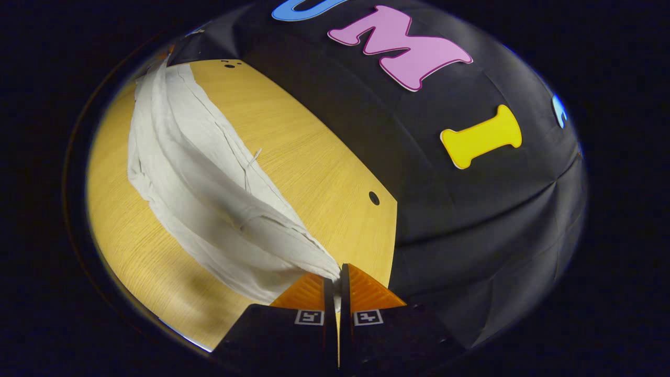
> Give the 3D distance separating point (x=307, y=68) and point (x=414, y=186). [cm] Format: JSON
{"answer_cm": 66.0}
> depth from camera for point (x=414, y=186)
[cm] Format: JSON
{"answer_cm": 61.5}
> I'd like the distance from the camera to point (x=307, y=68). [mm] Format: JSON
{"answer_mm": 446}
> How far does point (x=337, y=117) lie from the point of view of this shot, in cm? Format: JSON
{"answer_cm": 56.0}
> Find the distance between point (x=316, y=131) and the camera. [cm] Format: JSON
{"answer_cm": 55.9}
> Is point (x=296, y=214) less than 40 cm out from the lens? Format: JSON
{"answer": true}
